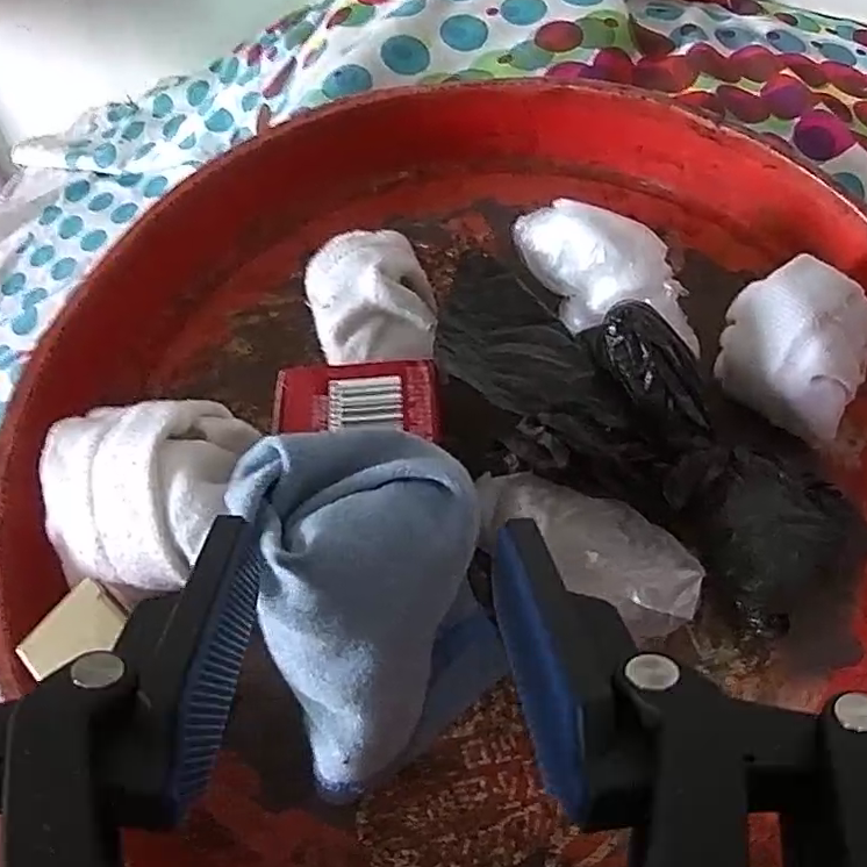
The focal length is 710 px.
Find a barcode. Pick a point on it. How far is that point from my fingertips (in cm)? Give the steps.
Where the fingertips would meet: pixel (370, 528), depth ≈ 13.1 cm
Barcode: pixel (356, 403), depth ≈ 19.0 cm
Ahead = object depth − fingertip depth = 19.0 − 13.1 = 5.9 cm
Right of the fingertips ≈ -0.4 cm
Down from the fingertips ≈ -1.8 cm
Straight-line distance = √(ahead² + right² + down²) = √(5.9² + (-0.4)² + (-1.8)²) = 6.2 cm
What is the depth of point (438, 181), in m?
0.300
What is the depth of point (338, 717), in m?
0.138
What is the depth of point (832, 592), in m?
0.176
